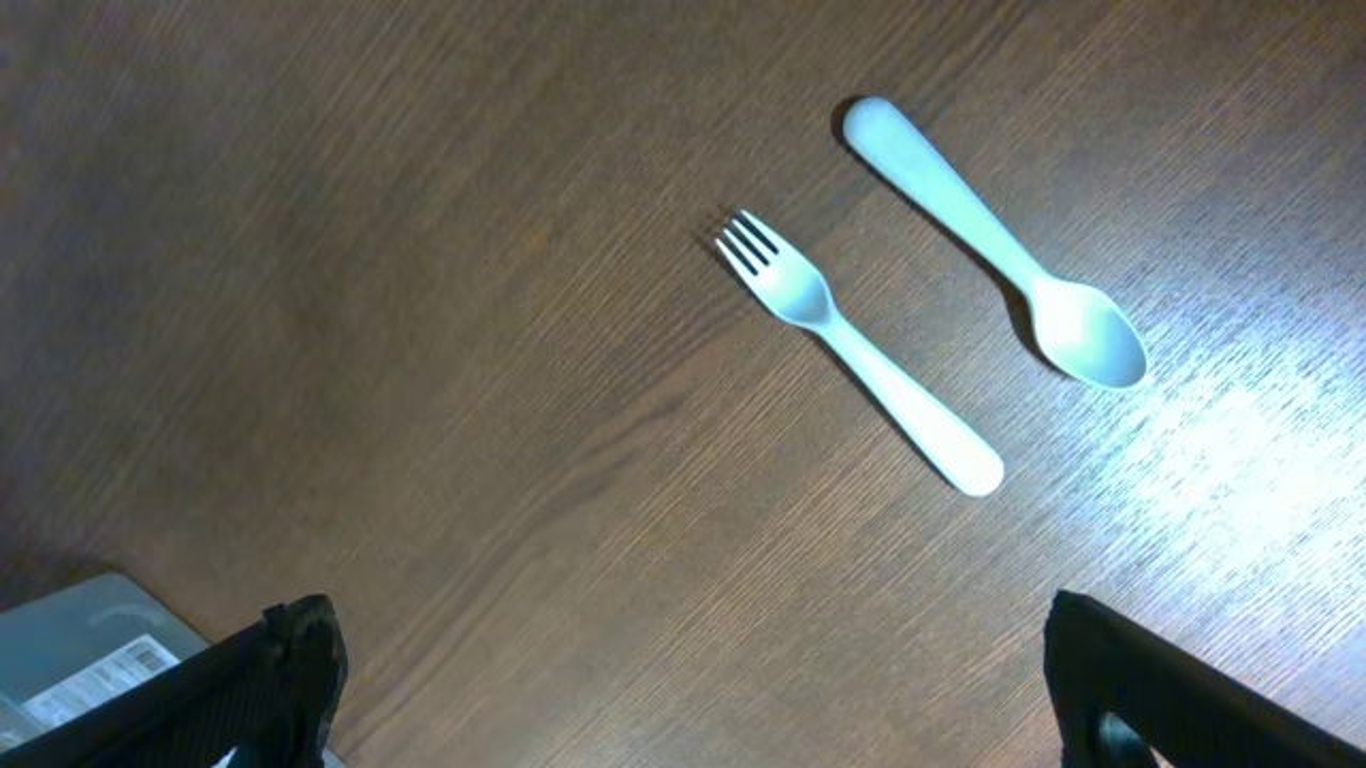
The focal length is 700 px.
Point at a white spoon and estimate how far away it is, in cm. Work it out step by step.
Pixel: (1089, 340)
Edges: (855, 105), (1133, 383)
Span in the image = √((1133 − 855)² + (383 − 105)²) = 393 px
Actual span ≈ 16.0 cm
Distance from the camera = focal length × actual span ÷ span in the image = 700 × 16.0 ÷ 393 = 28.5 cm
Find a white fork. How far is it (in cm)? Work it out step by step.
Pixel: (784, 280)
Edges: (728, 226), (992, 490)
Span in the image = √((992 − 728)² + (490 − 226)²) = 373 px
Actual span ≈ 16.0 cm
Distance from the camera = focal length × actual span ÷ span in the image = 700 × 16.0 ÷ 373 = 30.0 cm
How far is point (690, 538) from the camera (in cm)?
31.8
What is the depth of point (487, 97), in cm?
29.5
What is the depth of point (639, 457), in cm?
31.4
